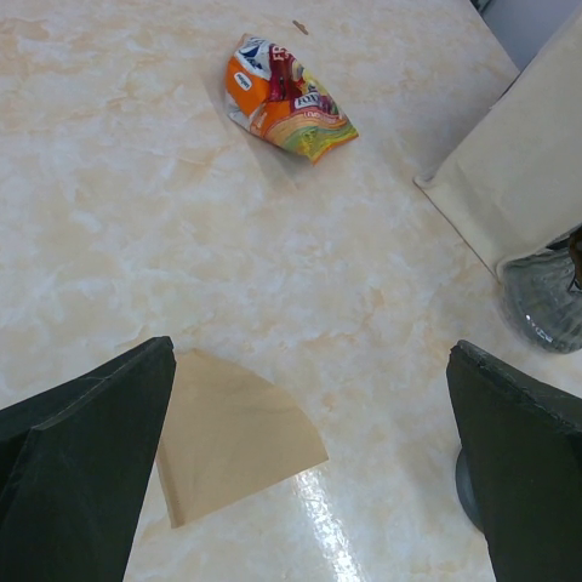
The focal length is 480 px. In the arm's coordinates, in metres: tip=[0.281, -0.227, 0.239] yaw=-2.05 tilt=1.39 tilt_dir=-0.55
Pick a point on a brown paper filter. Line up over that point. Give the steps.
Brown paper filter: at (238, 435)
Where the gripper would land: (202, 459)
Error right in the picture: about 0.022 m
Error up in the picture: about 0.016 m
Picture right, in the arm's axes = (cos(yaw), sin(yaw)) = (cos(-2.05), sin(-2.05)) = (-0.461, -0.887)
Picture up, in the arm's axes = (-sin(yaw), cos(yaw)) = (0.887, -0.461)
Move = error right * picture right + error up * picture up = 0.022 * (-0.461, -0.887) + 0.016 * (0.887, -0.461) = (0.004, -0.027) m
Target = tip + move = (0.281, -0.227) + (0.004, -0.027) = (0.285, -0.254) m
Distance to move = sqrt(0.004^2 + (-0.027)^2) = 0.027 m
Lined up before the move (within 0.02 m)? 0.027 >= 0.02, so no
